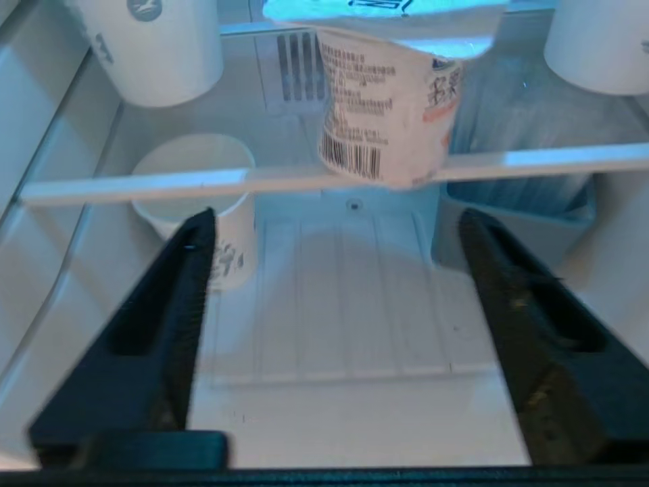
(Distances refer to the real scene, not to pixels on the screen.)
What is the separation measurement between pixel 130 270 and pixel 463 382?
21.3 centimetres

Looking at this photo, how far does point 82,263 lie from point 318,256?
165 millimetres

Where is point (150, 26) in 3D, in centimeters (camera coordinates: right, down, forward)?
(-6.8, -8.4, 16.8)

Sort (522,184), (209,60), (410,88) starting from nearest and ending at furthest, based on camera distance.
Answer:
(410,88) < (209,60) < (522,184)

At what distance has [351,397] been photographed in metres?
0.27

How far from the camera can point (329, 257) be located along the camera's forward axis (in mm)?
330

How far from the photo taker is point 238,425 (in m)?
0.26

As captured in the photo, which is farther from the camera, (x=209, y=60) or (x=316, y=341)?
(x=316, y=341)

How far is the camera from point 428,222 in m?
0.34

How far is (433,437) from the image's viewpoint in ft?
0.84

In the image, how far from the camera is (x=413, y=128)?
15.8cm

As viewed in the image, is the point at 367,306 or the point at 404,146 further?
the point at 367,306

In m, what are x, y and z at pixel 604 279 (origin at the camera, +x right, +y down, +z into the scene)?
(0.164, 0.021, 0.267)

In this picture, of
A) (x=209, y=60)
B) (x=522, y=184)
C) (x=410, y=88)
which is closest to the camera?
(x=410, y=88)

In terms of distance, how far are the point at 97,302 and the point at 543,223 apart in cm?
25.1

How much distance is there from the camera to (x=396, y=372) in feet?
0.92

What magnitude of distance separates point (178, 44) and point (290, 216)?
0.613 ft

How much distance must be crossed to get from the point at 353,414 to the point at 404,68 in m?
0.20

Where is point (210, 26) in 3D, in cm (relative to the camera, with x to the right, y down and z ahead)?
(-4.9, -9.4, 18.9)

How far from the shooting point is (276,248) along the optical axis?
33.5 centimetres

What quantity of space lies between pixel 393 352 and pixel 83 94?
0.23 m

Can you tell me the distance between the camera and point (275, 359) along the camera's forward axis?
0.29 m

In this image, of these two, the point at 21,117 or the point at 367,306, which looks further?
the point at 367,306
